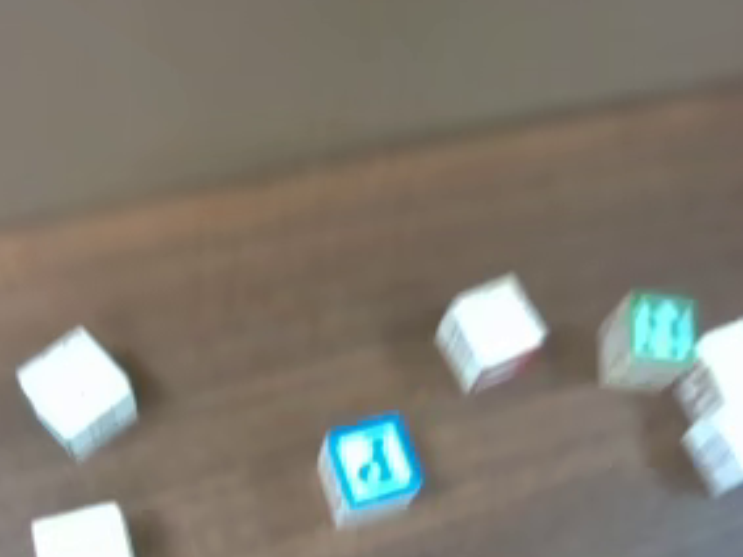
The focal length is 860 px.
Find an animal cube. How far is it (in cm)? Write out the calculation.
Position in the image: (494, 329)
Edges: (443, 356), (535, 310)
Apparent span = sqrt((535 - 443)^2 + (356 - 310)^2) = 103 px
True span: about 4.3 cm
Distance from the camera = focal length * true span / apparent span = 860 * 4.3 / 103 = 35.9 cm
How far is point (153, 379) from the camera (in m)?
0.353
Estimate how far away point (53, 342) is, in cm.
35.3
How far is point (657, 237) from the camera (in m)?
0.419
